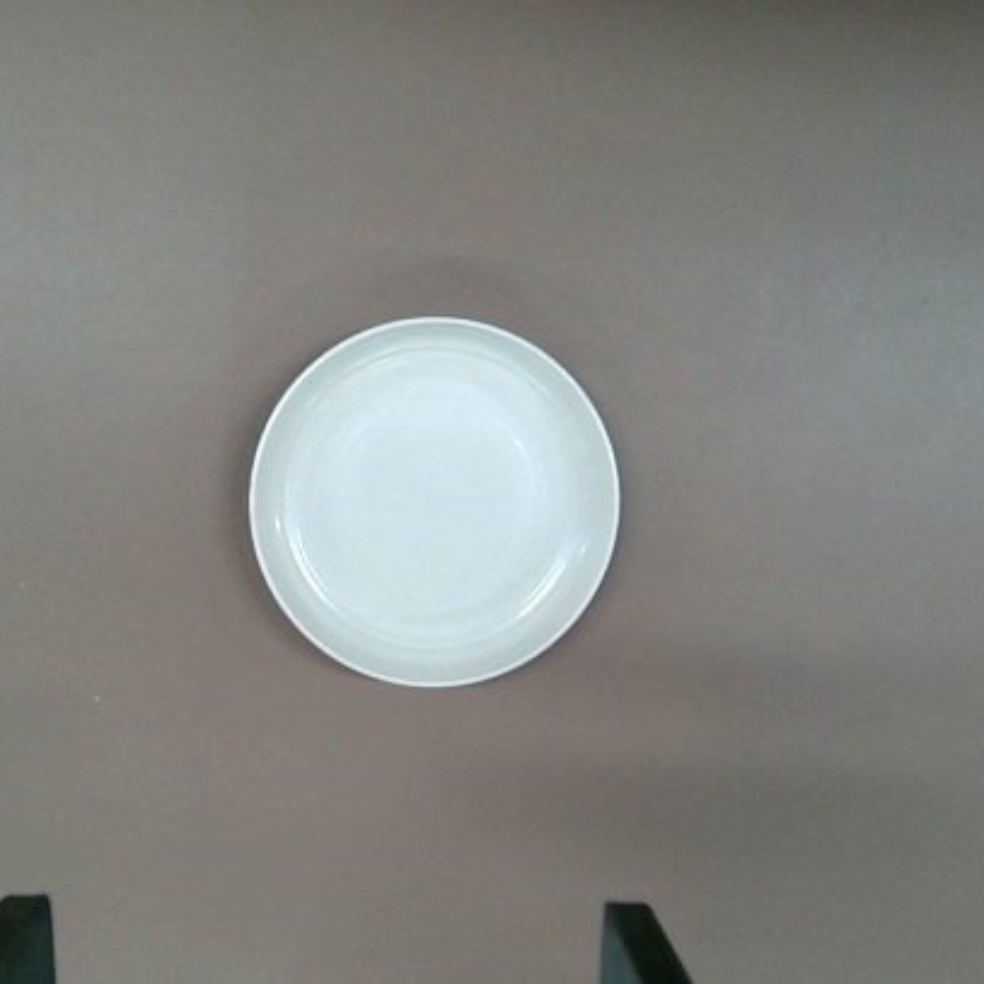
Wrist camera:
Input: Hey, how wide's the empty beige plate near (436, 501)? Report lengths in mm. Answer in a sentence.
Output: To fit around the empty beige plate near (436, 501), the fingers should spread 200 mm.
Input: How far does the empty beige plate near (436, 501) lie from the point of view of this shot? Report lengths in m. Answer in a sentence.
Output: The estimated depth of the empty beige plate near (436, 501) from the camera is 0.520 m.
